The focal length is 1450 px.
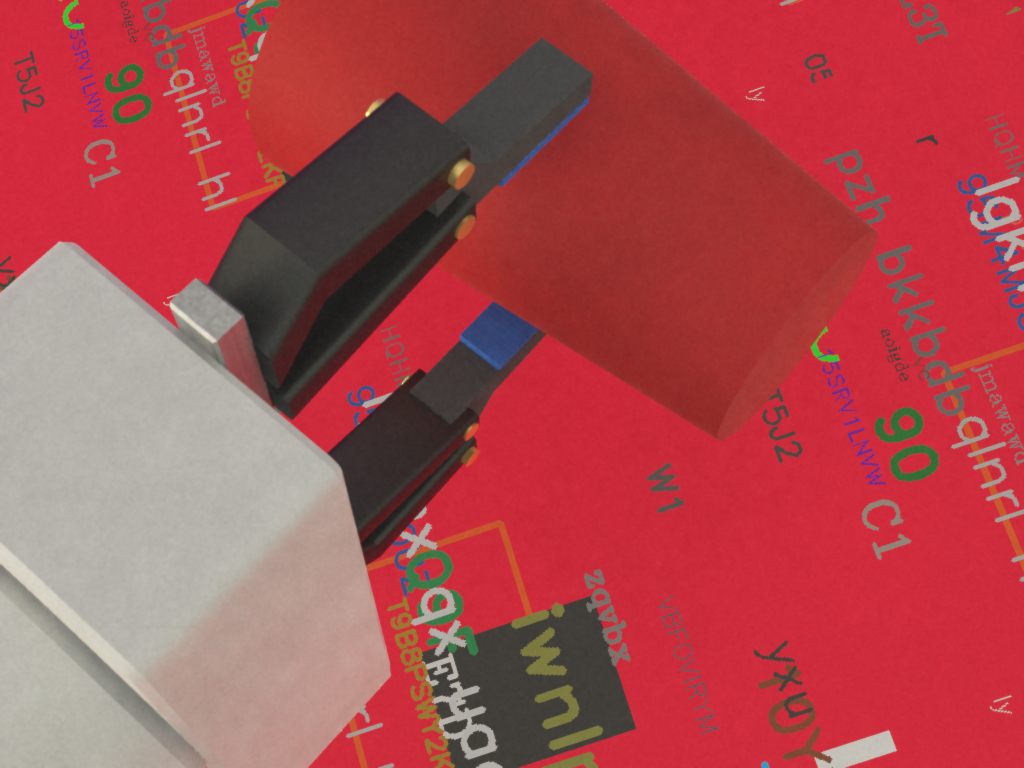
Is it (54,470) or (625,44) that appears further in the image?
(625,44)

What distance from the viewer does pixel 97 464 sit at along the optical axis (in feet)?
0.655

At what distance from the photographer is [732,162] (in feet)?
0.856

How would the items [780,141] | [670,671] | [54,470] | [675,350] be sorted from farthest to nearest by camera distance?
1. [780,141]
2. [670,671]
3. [675,350]
4. [54,470]

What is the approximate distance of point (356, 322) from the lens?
8.96 inches

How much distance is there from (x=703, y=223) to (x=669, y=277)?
1.1cm

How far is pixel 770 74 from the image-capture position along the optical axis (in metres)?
0.412

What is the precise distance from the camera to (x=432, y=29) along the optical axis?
0.874ft

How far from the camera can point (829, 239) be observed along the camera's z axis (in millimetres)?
257

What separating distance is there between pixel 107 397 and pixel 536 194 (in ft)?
0.302

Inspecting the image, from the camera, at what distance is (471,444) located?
1.063 ft

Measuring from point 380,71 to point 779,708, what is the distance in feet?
0.638

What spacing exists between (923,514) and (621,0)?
171 millimetres

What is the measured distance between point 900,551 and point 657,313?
14.6 cm

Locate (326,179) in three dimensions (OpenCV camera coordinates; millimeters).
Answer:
(-27, -30, 215)

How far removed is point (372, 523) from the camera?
29.8 centimetres

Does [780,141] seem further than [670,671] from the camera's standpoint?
Yes

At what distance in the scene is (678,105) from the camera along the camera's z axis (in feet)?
0.871

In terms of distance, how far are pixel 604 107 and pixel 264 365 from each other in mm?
84

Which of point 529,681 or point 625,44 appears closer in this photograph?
point 625,44

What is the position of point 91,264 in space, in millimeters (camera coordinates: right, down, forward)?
(-62, -18, 213)

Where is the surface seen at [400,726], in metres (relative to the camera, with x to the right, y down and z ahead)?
(-0.029, 0.090, 0.381)

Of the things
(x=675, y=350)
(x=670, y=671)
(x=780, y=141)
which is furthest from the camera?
(x=780, y=141)
